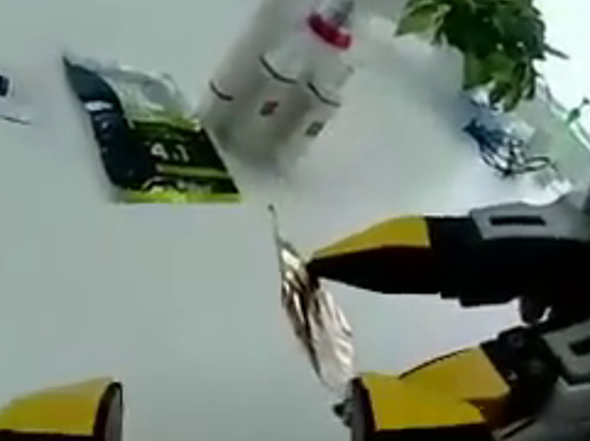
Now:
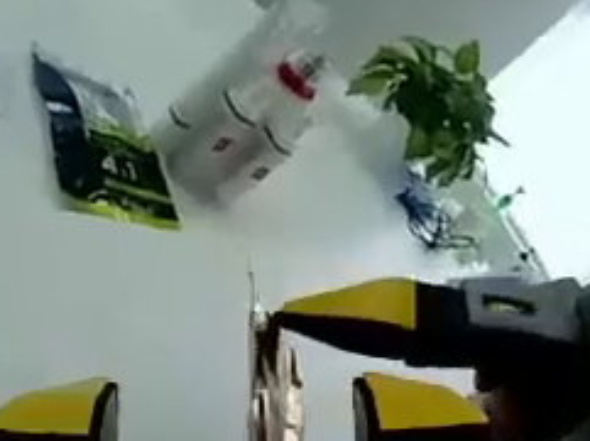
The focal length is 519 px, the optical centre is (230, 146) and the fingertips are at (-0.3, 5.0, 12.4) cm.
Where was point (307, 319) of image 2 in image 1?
[338, 261]
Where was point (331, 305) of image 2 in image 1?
[353, 245]
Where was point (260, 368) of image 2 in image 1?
[308, 321]
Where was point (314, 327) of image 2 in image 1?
[347, 270]
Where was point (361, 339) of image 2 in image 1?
[393, 276]
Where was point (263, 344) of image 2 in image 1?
[306, 298]
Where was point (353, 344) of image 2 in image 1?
[386, 284]
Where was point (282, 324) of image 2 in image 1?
[319, 274]
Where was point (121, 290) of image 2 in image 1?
[186, 272]
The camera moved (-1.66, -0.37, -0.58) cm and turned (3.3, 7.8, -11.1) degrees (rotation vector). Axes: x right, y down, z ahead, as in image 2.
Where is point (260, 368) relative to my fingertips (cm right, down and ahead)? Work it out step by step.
Match in image 1: (308, 321)
Lens distortion: large, but it mostly cancels out here
Corrected for the turn = (308, 321) rotated by (-3.3, -7.8, 11.1) degrees = (200, 359)
Shift in x = 200 − 260 = -60 px
Pixels from centre = 200 − 230 = -30 px
Depth = (focal length × move right − pixels from centre × move ahead) / shift = (519 × (-1.66) − (-30) × (-0.58)) / (-60) = (-861.54 − 17.4) / (-60) = -878.94 / (-60) = 14.6 cm
Right of the camera ≈ 0.9 cm
Down from the camera ≈ 6.7 cm
Offset = (right, down, depth) − fingertips = (0.9, 6.7, 14.6) − (-0.3, 5.0, 12.4) = (1.2, 1.7, 2.2) cm
Between the fingers? no
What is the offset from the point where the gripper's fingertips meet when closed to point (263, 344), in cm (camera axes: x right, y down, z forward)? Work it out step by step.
Match in image 1: (306, 298)
Lens distortion: small
Corrected for the turn = (306, 298) rotated by (-3.3, -7.8, 11.1) degrees = (202, 335)
Shift in x = 202 − 263 = -61 px
Pixels from centre = 202 − 230 = -28 px
Depth = (focal length × move right − pixels from centre × move ahead) / shift = (519 × (-1.66) − (-28) × (-0.58)) / (-61) = (-861.54 − 16.24) / (-61) = -877.78 / (-61) = 14.4 cm
Right of the camera ≈ 1.0 cm
Down from the camera ≈ 5.8 cm
Offset = (right, down, depth) − fingertips = (1.0, 5.8, 14.4) − (-0.3, 5.0, 12.4) = (1.3, 0.8, 2.0) cm
Between the fingers? no
